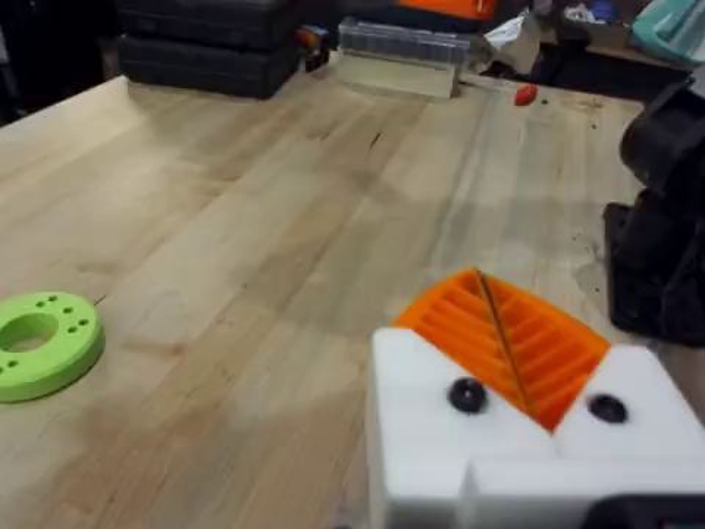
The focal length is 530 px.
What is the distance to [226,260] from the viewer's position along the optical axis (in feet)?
1.533

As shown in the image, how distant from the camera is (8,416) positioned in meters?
0.327

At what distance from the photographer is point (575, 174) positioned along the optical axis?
651 mm

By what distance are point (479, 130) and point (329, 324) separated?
0.446 meters

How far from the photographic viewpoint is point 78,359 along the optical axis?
1.137 feet

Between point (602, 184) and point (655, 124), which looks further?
point (602, 184)

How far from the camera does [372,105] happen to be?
792mm

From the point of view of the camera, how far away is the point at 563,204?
23.15 inches

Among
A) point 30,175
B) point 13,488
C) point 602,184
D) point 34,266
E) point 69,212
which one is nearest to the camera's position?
point 13,488

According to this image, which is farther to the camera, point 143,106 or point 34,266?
point 143,106

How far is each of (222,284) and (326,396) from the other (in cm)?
14.3

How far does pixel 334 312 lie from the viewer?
16.68 inches

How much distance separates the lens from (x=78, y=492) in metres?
0.291

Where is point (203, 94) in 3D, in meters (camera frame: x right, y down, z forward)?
(-0.217, -0.247, 0.779)

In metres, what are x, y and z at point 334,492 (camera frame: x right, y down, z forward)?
(-0.010, 0.129, 0.302)

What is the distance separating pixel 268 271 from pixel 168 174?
20.7cm

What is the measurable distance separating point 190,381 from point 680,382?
1.142ft

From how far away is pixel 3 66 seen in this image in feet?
7.166

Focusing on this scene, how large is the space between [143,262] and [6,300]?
0.104 meters

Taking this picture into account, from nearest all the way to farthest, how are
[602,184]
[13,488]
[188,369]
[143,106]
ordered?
[13,488]
[188,369]
[602,184]
[143,106]

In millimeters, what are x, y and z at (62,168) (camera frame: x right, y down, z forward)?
(-316, -105, 581)

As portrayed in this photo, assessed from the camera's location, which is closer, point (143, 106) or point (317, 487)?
point (317, 487)

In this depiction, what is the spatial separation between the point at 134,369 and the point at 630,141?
0.400 meters
